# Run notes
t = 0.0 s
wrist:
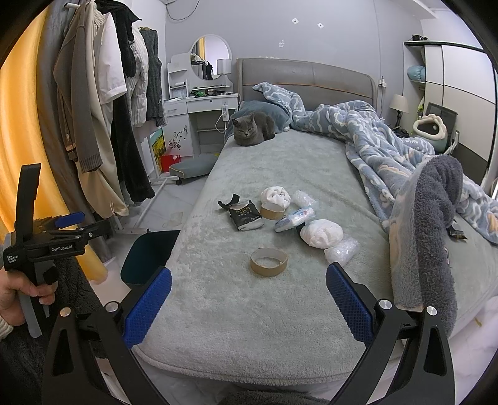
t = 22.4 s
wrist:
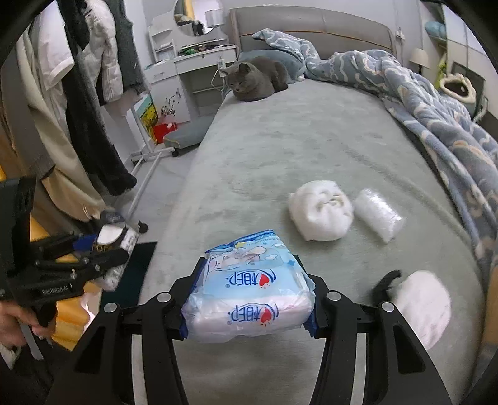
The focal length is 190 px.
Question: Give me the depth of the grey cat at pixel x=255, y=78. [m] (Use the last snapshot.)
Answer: 0.494

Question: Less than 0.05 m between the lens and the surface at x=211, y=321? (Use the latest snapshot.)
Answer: no

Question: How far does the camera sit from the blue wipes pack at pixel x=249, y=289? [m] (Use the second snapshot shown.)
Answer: 0.076

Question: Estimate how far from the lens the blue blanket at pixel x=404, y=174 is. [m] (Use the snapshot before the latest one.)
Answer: 0.376

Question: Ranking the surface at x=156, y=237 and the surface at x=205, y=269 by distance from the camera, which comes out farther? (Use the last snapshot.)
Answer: surface at x=156, y=237

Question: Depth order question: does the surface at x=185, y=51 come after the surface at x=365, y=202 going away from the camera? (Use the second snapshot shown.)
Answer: yes

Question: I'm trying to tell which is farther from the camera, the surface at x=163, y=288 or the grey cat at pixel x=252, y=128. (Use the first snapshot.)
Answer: grey cat at pixel x=252, y=128

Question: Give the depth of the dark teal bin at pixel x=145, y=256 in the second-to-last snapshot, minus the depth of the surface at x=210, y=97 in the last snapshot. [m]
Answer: -0.948

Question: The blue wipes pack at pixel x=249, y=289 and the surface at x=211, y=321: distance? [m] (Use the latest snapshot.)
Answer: 0.021

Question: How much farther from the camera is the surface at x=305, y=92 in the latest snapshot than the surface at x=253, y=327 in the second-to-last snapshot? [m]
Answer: 0.379

